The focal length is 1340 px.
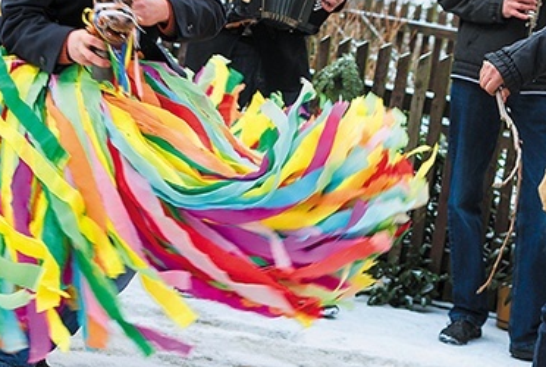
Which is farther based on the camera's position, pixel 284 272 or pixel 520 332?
pixel 520 332

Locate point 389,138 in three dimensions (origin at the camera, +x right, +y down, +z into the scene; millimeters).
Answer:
(363, -139, 4158)

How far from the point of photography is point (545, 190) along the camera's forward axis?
4370 mm

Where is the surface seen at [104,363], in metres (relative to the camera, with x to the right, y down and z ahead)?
(-0.62, 0.67, 5.00)

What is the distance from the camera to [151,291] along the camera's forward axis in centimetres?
379

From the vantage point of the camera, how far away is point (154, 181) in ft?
12.6

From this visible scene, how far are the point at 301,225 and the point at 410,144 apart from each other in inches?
118

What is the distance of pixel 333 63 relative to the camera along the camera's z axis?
22.9ft

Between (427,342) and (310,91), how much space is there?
67.6 inches

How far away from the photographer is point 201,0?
4378mm

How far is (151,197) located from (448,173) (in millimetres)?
2993

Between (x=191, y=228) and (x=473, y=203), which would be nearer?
(x=191, y=228)

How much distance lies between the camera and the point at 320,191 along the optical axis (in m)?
3.95

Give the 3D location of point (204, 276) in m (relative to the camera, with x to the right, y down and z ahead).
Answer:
(-0.20, 0.27, 3.86)

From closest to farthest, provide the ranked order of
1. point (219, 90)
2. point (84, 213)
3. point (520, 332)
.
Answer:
point (84, 213), point (219, 90), point (520, 332)

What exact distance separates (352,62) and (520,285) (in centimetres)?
165

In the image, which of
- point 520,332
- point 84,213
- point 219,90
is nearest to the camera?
point 84,213

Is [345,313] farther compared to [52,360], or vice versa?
[345,313]

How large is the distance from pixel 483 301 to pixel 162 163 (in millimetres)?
2688

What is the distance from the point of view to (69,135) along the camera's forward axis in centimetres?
387

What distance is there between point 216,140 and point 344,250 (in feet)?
1.83

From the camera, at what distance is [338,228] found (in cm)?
398

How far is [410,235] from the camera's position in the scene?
6.79m
